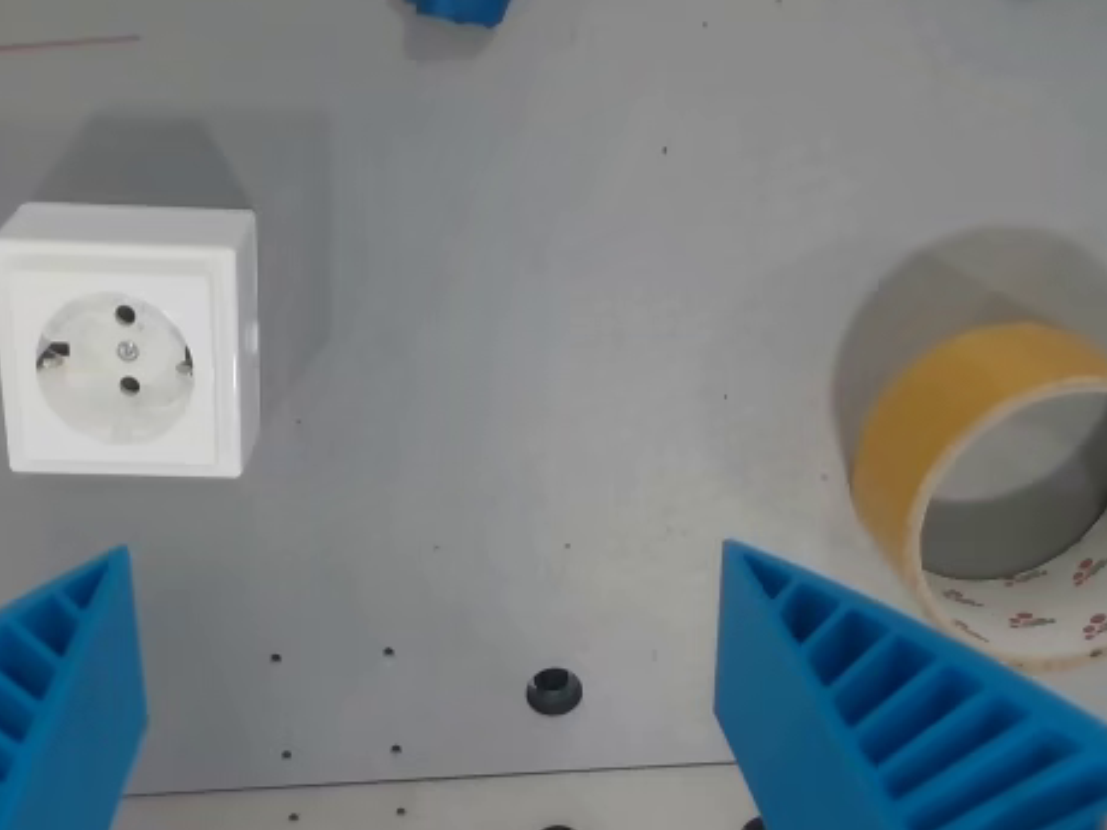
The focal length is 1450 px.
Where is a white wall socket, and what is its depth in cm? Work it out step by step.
Position in the image: (123, 306)
Endpoints: (123, 208), (123, 472)
Apparent size = 472 - 208 = 264 px
True size ≈ 7.1 cm
Distance from the camera = focal length × true size / apparent size = 1450 × 7.1 / 264 = 39.0 cm
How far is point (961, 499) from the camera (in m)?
0.44
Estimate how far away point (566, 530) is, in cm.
44.6
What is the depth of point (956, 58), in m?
0.39
